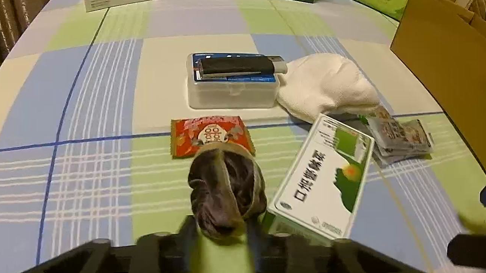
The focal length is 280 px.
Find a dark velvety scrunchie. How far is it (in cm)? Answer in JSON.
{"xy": [225, 180], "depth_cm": 14.8}
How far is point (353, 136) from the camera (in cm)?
21.5
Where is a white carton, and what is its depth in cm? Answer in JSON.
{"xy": [315, 202], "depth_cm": 17.0}
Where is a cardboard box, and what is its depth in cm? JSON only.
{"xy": [447, 64], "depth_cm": 28.3}
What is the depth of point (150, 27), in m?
0.355
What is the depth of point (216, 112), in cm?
25.9
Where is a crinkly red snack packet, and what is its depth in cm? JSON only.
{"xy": [190, 134], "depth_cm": 22.9}
